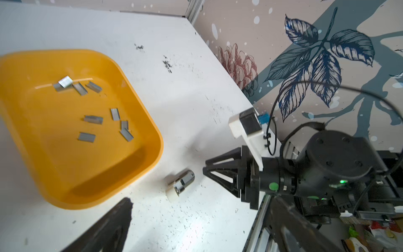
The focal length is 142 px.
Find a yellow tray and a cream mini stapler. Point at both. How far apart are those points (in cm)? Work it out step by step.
Yellow tray: at (65, 163), depth ≈ 22.9 cm
Cream mini stapler: at (181, 184), depth ≈ 29.7 cm
Gap across the image ≈ 18.7 cm
Depth gap = 29.7 - 22.9 = 6.8 cm
Distance = √(gap across the image² + depth gap²) = √(18.7² + 6.8²) = 19.9 cm
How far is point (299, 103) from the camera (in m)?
0.565
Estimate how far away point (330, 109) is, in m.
0.511
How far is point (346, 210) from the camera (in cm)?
20.7
